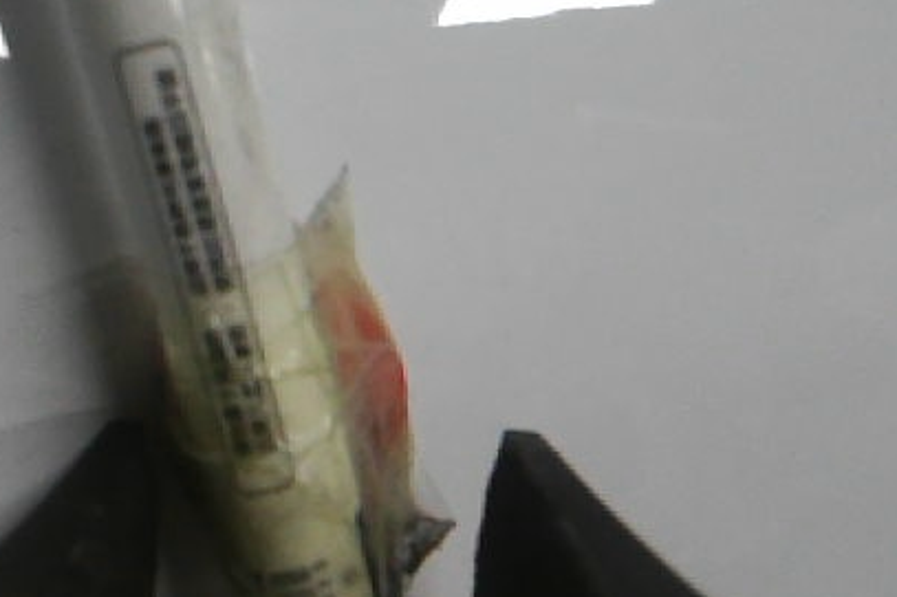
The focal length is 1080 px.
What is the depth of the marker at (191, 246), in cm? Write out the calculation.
Actual size ≈ 1.5 cm
Endpoints: (137, 261), (289, 222)
Size in the image = √((289 − 137)² + (261 − 222)²) = 157 px
Distance = focal length × actual size ÷ size in the image = 1080 × 1.5 ÷ 157 = 10.3 cm
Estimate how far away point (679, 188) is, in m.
0.149
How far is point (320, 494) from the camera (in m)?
0.108
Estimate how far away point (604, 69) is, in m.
0.141
